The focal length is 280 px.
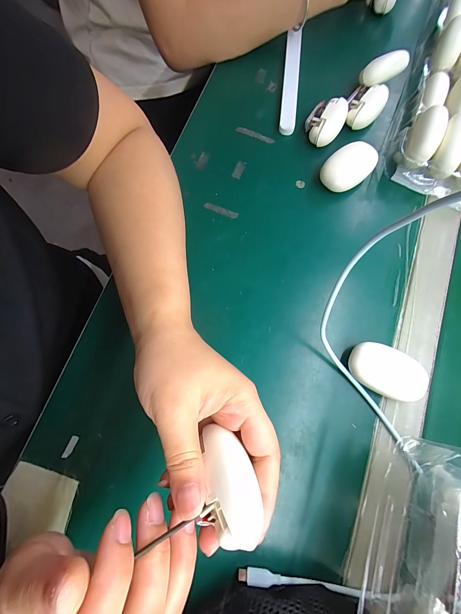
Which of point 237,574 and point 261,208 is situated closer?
point 237,574

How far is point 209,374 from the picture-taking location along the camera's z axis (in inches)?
6.56

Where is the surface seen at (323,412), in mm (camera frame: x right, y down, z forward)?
(89, 101, 263)

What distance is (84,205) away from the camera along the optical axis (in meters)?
1.109

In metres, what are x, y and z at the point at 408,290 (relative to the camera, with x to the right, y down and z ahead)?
(0.191, -0.018, 0.295)

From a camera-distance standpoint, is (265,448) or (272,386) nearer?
(265,448)

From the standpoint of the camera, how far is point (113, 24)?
16.49 inches

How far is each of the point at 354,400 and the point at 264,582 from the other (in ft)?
0.551

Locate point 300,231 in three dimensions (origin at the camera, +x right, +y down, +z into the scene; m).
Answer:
(0.078, -0.084, 0.309)

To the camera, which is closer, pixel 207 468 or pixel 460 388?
pixel 207 468

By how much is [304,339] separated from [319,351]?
0.019 metres

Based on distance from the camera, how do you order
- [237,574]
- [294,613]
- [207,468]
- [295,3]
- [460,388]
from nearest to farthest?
1. [207,468]
2. [294,613]
3. [237,574]
4. [460,388]
5. [295,3]

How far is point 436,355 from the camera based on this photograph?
28.0cm

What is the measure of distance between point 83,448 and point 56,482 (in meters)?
0.035

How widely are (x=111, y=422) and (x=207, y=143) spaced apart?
12.62 inches

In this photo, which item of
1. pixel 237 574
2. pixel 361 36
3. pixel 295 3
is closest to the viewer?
pixel 237 574

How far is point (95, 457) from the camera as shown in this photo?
0.808ft

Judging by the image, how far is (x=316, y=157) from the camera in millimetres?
330

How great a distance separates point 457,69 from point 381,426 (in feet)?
1.388

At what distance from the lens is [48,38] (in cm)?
22.2

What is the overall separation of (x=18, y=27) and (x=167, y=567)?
0.399 metres

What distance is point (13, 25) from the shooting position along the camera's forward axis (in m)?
0.229

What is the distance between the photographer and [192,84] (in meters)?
0.516
